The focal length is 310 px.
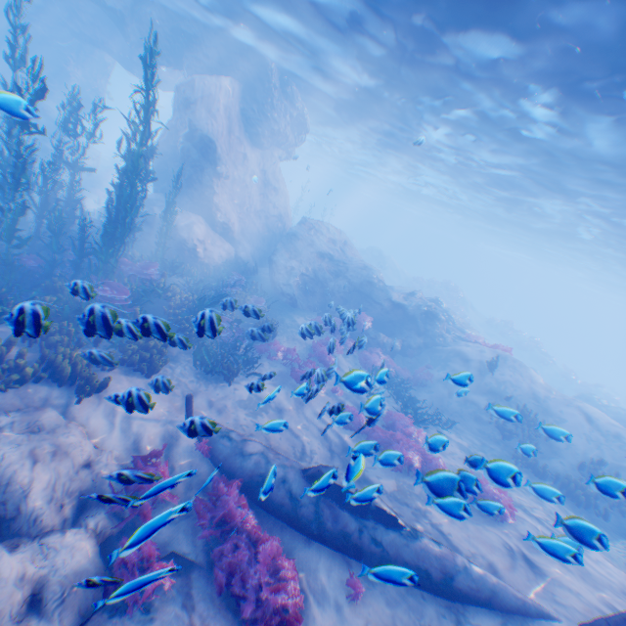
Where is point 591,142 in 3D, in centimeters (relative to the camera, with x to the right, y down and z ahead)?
(1088, -667, 1223)

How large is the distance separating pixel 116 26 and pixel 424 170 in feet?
78.1

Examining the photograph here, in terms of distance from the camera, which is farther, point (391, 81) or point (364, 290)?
point (364, 290)

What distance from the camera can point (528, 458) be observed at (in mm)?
13320

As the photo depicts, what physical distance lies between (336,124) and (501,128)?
14.6 metres

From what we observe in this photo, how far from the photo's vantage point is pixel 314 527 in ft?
22.2

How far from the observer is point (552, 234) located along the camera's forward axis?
30.0 metres

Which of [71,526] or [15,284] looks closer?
[71,526]

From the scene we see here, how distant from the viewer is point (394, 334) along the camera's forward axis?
1891 centimetres

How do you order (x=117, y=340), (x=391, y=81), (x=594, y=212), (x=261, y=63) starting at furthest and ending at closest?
(x=594, y=212)
(x=261, y=63)
(x=391, y=81)
(x=117, y=340)

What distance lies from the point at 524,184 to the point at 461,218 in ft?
86.6

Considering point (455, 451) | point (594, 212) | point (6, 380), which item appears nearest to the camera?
point (6, 380)

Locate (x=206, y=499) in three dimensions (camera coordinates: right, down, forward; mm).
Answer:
(-2313, 4060, 6820)

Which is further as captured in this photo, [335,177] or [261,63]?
[335,177]

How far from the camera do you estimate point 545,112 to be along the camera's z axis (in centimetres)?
1167

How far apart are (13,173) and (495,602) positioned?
47.6 feet

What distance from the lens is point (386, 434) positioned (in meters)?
11.1

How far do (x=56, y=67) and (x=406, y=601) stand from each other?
34607 millimetres

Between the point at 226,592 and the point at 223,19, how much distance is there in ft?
73.1

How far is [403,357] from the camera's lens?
18625mm

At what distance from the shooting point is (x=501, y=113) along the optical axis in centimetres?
1306

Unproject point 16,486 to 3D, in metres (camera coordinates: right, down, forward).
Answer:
(-5.02, 2.93, 5.29)

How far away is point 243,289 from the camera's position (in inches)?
672
